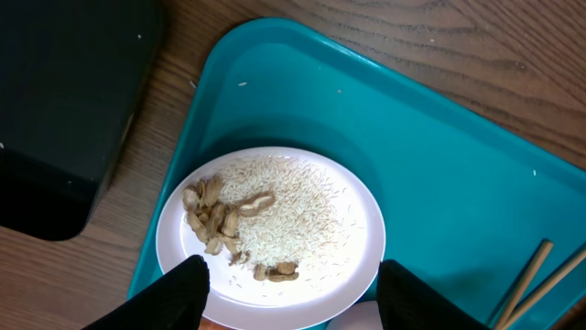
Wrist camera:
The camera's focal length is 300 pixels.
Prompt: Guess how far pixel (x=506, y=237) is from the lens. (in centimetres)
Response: From the viewpoint of this photo, pixel (x=506, y=237) is 27.8 centimetres away.

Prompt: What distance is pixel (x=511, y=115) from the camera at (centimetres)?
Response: The camera sees pixel (x=511, y=115) at a depth of 23.4 centimetres.

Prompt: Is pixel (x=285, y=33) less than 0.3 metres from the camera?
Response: Yes.

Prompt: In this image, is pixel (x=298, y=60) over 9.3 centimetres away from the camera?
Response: Yes.

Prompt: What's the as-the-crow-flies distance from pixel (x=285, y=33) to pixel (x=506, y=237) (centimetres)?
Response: Between pixel (x=285, y=33) and pixel (x=506, y=237), the distance is 27.1 centimetres.

